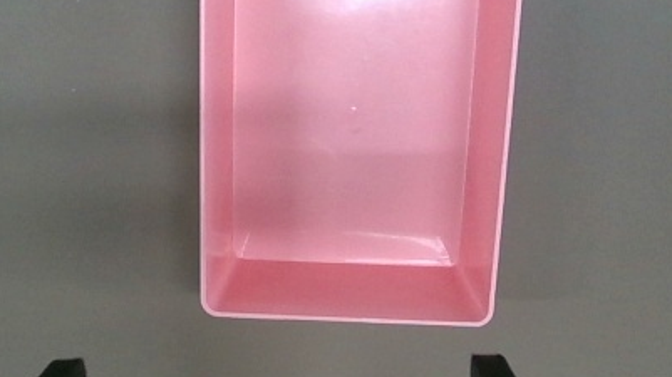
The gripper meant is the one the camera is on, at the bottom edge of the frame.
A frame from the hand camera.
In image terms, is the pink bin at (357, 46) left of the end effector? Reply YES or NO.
NO.

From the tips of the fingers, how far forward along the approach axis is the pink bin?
43.7 cm.

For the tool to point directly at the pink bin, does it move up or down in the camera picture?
Up.

